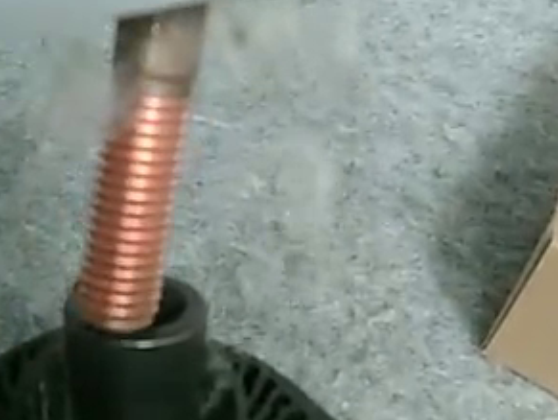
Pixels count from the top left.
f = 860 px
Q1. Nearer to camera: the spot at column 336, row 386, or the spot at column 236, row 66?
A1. spot at column 336, row 386

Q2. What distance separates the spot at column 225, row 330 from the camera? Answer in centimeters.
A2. 24.1

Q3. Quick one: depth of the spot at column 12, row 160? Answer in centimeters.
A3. 27.1

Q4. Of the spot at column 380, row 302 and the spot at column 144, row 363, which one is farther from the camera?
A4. spot at column 380, row 302

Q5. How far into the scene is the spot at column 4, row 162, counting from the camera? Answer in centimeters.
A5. 26.9

